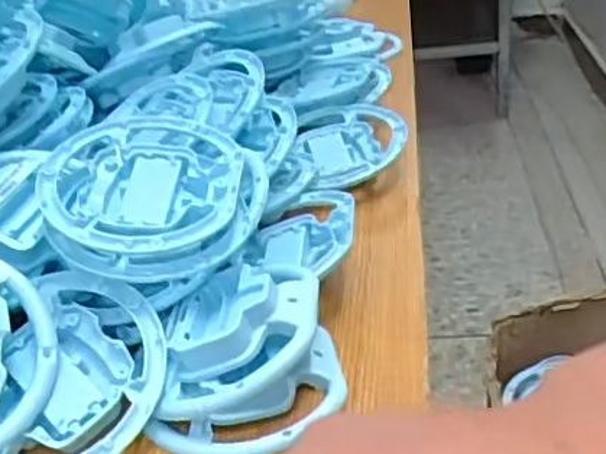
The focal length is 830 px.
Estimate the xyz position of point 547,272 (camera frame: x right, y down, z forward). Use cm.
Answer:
(51.5, 9.6, 176.3)

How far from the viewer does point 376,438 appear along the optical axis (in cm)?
20.6

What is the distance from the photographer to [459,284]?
70.36 inches

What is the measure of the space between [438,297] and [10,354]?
1.420m

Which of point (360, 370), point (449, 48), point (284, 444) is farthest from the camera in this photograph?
point (449, 48)

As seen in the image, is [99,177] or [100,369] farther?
[99,177]

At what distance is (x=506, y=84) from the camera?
2.636 m

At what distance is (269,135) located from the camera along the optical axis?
1.765 feet

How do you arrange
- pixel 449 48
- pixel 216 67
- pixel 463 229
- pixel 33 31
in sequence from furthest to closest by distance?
pixel 449 48, pixel 463 229, pixel 216 67, pixel 33 31

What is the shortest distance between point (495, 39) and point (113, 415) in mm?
2019

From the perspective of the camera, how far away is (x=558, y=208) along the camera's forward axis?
1912 mm

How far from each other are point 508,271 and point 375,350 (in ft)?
4.759

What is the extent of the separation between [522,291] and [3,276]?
1487 mm

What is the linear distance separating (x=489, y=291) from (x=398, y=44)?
1033mm

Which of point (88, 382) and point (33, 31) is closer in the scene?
point (88, 382)

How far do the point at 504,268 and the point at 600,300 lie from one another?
848mm

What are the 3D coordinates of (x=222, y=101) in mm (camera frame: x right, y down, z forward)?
(-55, -85, 561)

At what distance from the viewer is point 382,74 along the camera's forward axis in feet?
2.234

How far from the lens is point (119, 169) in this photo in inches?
17.52

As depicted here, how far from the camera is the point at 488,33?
219.7cm

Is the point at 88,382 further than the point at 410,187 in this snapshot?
No

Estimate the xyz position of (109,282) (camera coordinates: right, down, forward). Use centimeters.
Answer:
(-9.4, 2.7, 39.9)

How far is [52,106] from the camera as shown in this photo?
544 mm
